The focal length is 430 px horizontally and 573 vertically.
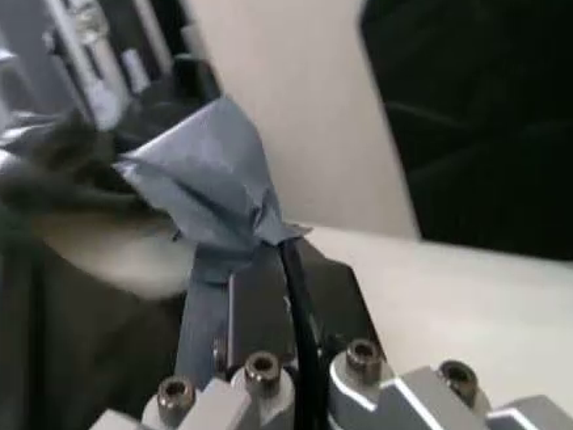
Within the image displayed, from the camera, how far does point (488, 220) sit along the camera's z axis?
461mm

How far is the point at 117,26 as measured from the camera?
1110mm

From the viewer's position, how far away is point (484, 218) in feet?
1.51

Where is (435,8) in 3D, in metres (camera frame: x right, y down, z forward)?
(0.125, -0.131, 0.386)

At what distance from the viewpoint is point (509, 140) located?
41.9cm

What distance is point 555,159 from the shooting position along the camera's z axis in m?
0.41

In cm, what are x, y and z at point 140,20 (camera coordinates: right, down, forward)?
(-40.0, -39.9, 114.5)

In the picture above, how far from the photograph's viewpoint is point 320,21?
569 mm

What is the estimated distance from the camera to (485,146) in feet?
1.41

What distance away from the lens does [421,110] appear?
430 mm

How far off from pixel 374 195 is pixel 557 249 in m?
0.25

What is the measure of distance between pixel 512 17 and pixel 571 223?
0.16 meters

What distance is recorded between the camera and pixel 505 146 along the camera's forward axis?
423mm

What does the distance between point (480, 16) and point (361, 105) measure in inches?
8.29

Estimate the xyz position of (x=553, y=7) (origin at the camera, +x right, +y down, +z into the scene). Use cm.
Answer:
(20.0, -11.7, 35.3)

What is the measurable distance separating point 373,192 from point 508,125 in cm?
24.1
